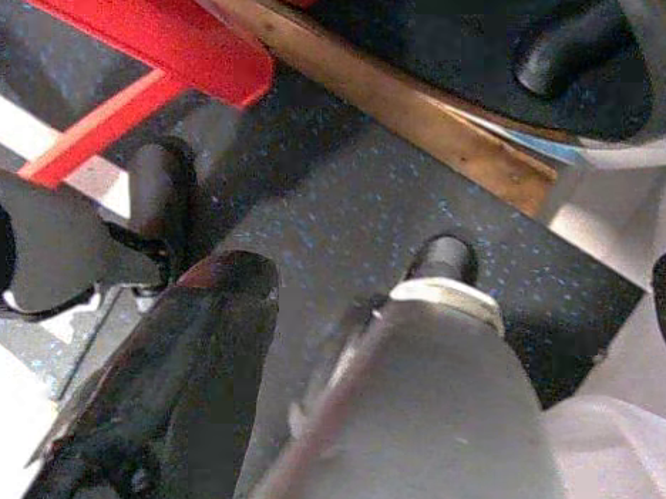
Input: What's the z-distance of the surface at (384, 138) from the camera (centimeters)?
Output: About 60 centimeters
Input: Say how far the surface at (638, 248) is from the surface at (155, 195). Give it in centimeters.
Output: About 55 centimeters
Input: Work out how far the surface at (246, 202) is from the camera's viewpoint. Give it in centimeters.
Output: About 62 centimeters
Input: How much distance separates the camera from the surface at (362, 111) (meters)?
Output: About 0.60 meters
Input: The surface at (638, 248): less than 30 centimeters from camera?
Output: Nope
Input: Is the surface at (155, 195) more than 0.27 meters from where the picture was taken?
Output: Yep
